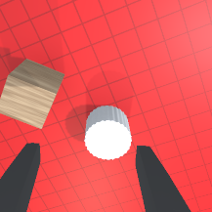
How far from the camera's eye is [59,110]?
0.844 feet

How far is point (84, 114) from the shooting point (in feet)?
0.855

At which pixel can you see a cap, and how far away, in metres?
[108, 133], 0.237 metres

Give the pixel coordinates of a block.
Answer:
[29, 93]

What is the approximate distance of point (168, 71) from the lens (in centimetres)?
23.6

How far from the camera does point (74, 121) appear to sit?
26.5 cm
